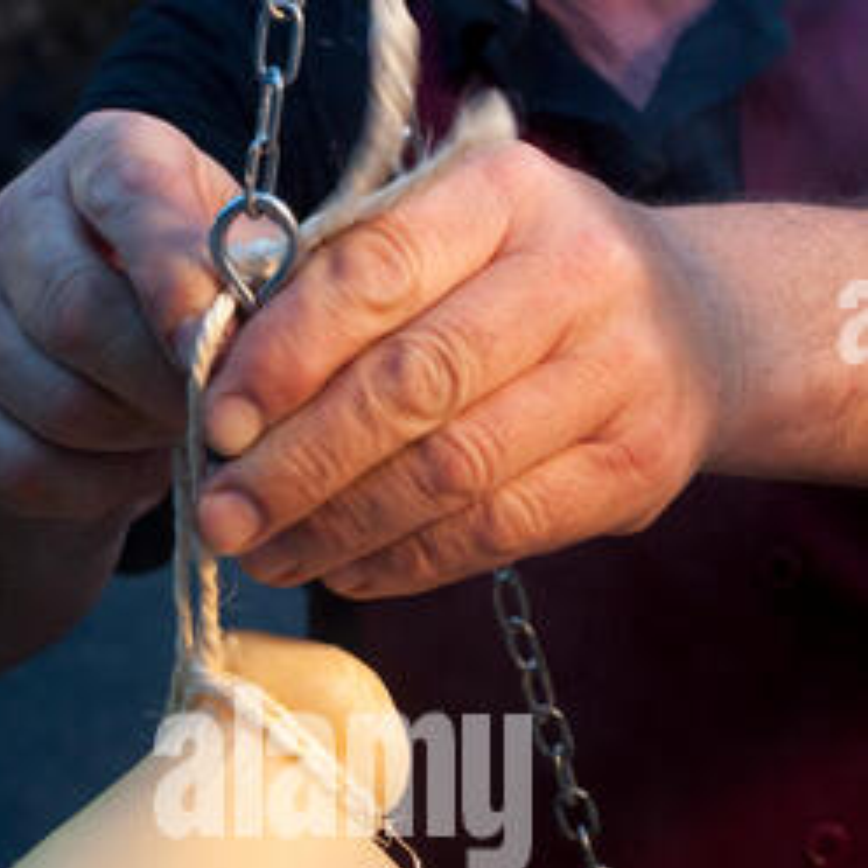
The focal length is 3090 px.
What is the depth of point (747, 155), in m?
0.954
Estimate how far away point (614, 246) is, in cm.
74.2
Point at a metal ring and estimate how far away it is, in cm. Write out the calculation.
Location: (229, 260)
Edge pixels: (246, 306), (260, 194)
Size in pixels = √((260 − 246)² + (306 − 194)²) = 113 px
Physical size ≈ 2.7 cm
Distance = focal length × physical size / size in pixels = 3090 × 2.7 / 113 = 73.8 cm
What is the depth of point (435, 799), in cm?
100.0
